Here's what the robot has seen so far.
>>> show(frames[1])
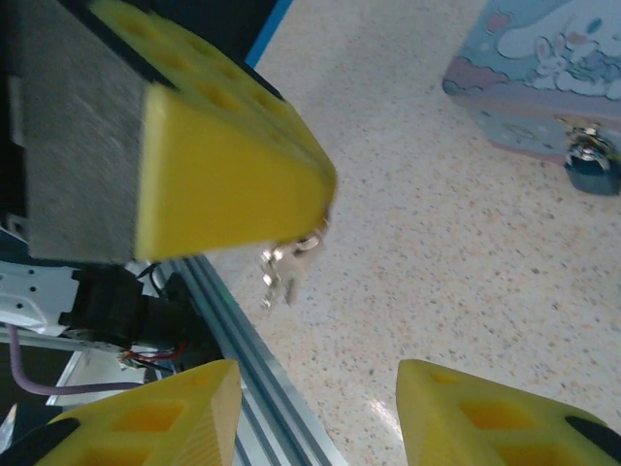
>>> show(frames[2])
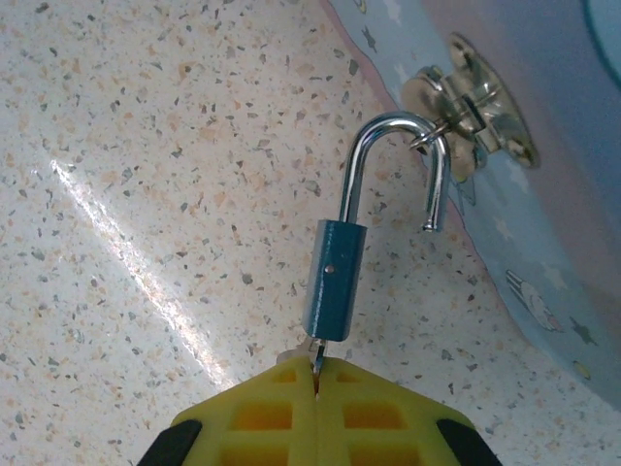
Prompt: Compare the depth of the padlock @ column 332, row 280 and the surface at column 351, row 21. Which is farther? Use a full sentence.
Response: In this photo, of the padlock @ column 332, row 280 and the surface at column 351, row 21, the more distant one is the surface at column 351, row 21.

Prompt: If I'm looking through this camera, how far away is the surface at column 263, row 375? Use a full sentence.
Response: From the viewpoint of this photo, the surface at column 263, row 375 is 0.081 meters away.

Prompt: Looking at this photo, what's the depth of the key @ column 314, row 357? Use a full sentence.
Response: The camera's distance to the key @ column 314, row 357 comes out to 0.087 meters.

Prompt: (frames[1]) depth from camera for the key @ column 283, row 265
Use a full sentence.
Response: The camera's distance to the key @ column 283, row 265 comes out to 0.091 meters.

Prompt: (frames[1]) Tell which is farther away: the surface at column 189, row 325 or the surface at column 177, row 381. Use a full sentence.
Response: Of the surface at column 189, row 325 and the surface at column 177, row 381, the one sitting further away is the surface at column 189, row 325.

